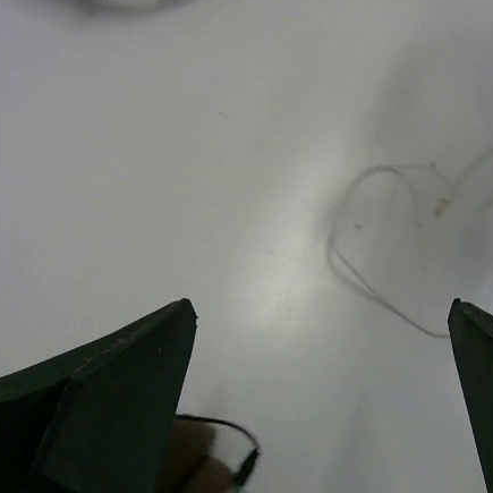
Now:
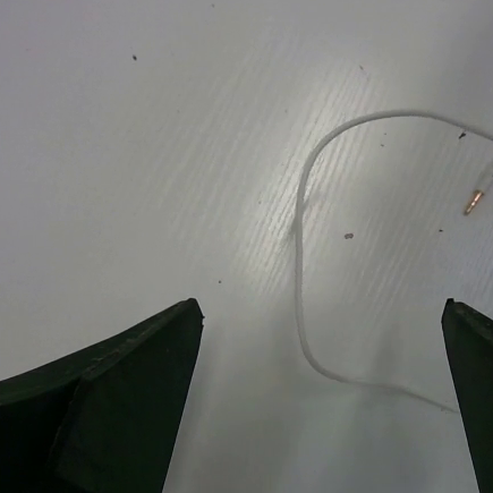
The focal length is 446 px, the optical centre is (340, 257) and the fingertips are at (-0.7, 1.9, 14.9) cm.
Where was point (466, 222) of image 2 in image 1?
[436, 221]
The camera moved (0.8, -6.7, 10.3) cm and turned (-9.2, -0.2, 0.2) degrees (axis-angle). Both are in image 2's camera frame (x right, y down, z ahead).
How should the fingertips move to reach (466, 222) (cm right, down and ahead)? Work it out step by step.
Same point in image 1: (436, 221)
Lens distortion: small
With the camera's turn undone = (436, 221) rotated by (9.2, 0.2, -0.2) degrees = (440, 147)
Parallax in y = 147 - 222 = -75 px
Pixels from centre = 147 - 257 = -110 px
Depth = (focal length * move down - pixels from centre * move ahead) / parallax = (446 * (-6.7) - (-110) * 10.3) / (-75) = (-2988.2 - (-1133)) / (-75) = -1855.2 / (-75) = 24.7 cm
Right of the camera = (x - centre x) * depth / focal length = (466 - 340) * 24.7 / 446 = 7.0 cm
Down from the camera = (y - centre y) * depth / focal length = (222 - 257) * 24.7 / 446 = -1.9 cm
From the fingertips = (right, down, depth) - fingertips = (7.0, -1.9, 24.7) - (-0.7, 1.9, 14.9) = (7.7, -3.8, 9.8) cm
Is that point where the fingertips would close? no
